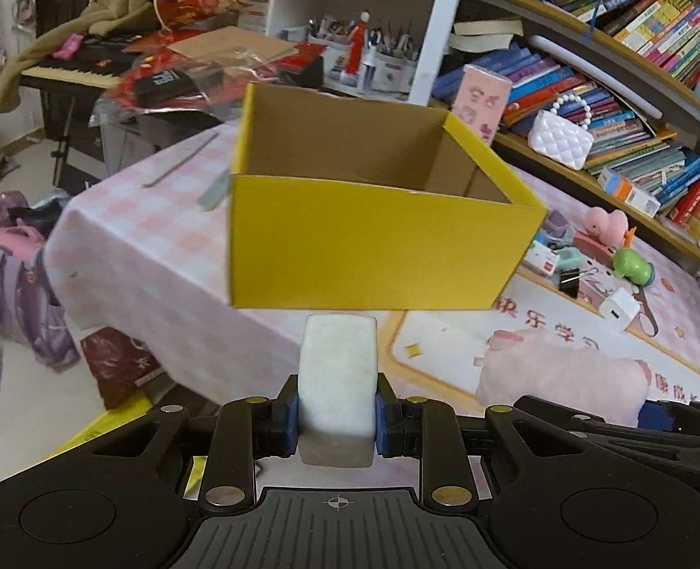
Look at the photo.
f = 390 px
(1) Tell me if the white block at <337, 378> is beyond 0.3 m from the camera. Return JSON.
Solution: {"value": false}
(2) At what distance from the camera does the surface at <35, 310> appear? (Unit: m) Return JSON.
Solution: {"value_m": 0.814}
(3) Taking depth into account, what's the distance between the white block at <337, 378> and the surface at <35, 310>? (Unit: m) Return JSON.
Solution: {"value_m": 1.109}
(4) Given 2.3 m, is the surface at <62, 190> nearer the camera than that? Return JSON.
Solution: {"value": true}
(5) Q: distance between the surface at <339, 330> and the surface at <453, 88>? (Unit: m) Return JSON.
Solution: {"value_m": 0.756}
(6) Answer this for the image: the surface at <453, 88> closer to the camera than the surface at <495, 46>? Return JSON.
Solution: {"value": false}
